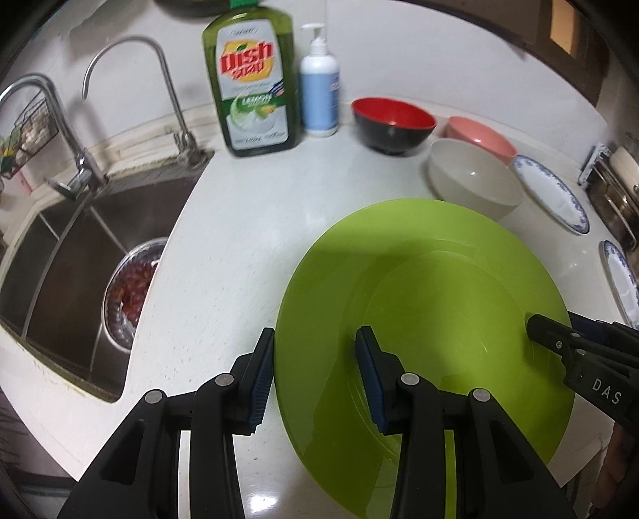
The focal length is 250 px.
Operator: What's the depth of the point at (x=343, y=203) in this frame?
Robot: 9.6 inches.
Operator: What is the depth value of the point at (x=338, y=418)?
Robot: The depth is 3.5 inches.
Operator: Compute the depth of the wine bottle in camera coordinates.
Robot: I can't tell, because I don't see any wine bottle.
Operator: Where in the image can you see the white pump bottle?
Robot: (x=320, y=88)
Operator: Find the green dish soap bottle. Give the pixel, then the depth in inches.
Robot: (x=254, y=84), 8.4 inches
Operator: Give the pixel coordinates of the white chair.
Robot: This photo doesn't show any white chair.
